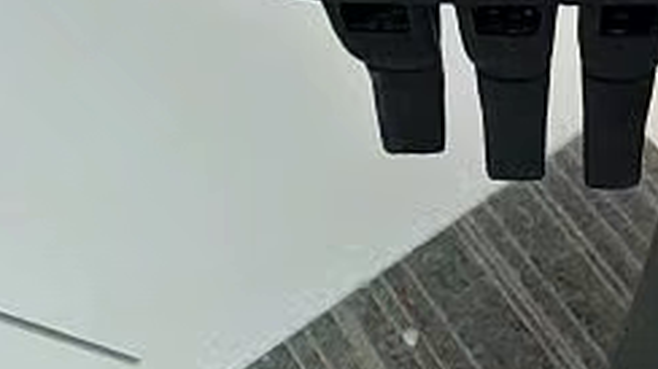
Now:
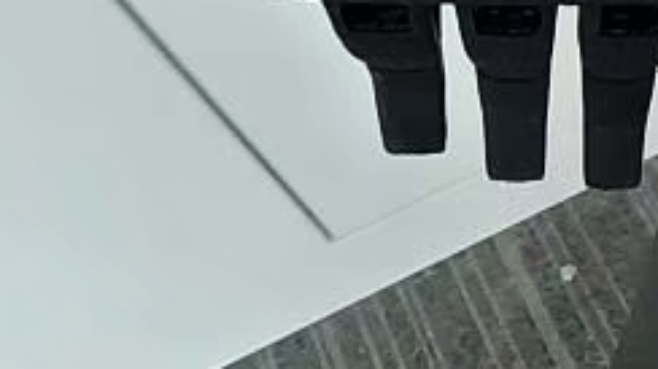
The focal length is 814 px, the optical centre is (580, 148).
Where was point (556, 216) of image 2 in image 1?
[392, 280]
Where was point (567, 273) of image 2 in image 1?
[409, 339]
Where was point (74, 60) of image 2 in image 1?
out of view
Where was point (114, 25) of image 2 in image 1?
out of view
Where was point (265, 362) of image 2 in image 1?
out of view
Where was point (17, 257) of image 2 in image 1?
out of view
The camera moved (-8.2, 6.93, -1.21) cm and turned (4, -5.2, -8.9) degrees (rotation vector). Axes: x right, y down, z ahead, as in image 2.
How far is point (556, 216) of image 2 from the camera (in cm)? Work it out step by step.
In image 1: (392, 280)
Lens distortion: small
Without the rotation = (392, 280) rotated by (-4, 5.2, 8.9) degrees = (444, 311)
Shift in x = 444 - 556 = -112 px
Pixels from centre = 444 - 580 = -136 px
Depth = (focal length * move right - pixels from centre * move ahead) / shift = (814 * (-8.2) - (-136) * (-1.21)) / (-112) = (-6674.8 - 164.56) / (-112) = -6839.36 / (-112) = 61.1 cm
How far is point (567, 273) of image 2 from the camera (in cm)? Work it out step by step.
In image 1: (409, 339)
Lens distortion: small
Without the rotation = (409, 339) rotated by (-4, 5.2, 8.9) degrees = (451, 373)
Shift in x = 451 - 567 = -116 px
Pixels from centre = 451 - 580 = -129 px
Depth = (focal length * move right - pixels from centre * move ahead) / shift = (814 * (-8.2) - (-129) * (-1.21)) / (-116) = (-6674.8 - 156.09) / (-116) = -6830.89 / (-116) = 58.9 cm
